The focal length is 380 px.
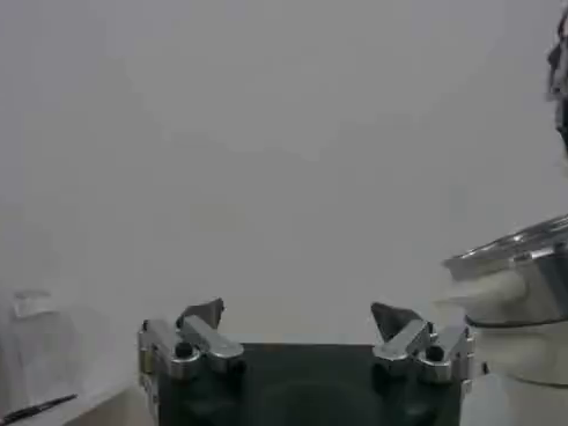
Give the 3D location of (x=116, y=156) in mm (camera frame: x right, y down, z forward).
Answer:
(-317, -106, 717)

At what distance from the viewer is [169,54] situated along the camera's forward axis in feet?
2.393

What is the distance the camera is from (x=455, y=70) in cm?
72.4

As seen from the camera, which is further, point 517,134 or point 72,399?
point 517,134

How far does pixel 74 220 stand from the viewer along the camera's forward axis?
28.04 inches

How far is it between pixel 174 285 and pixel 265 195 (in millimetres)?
234

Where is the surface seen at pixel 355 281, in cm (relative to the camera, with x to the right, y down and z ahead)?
(13.0, 12.5, 69.4)

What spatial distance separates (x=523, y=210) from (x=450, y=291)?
39.7 cm

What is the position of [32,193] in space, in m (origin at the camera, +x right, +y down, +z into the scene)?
(-0.483, -0.037, 0.724)

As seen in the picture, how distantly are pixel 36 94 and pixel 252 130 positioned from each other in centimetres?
43.5

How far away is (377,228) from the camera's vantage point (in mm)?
706

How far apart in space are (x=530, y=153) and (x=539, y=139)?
0.031 m

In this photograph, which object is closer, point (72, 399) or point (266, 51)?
point (72, 399)

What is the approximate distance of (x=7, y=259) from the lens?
71.9cm

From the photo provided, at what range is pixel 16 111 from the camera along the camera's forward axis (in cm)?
74.0

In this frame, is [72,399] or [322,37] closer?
[72,399]

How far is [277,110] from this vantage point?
2.358ft

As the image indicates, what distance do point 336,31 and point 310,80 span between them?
115mm

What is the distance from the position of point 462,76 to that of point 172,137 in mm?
558

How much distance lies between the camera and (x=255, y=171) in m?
0.707

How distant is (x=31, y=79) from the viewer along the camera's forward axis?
29.21 inches
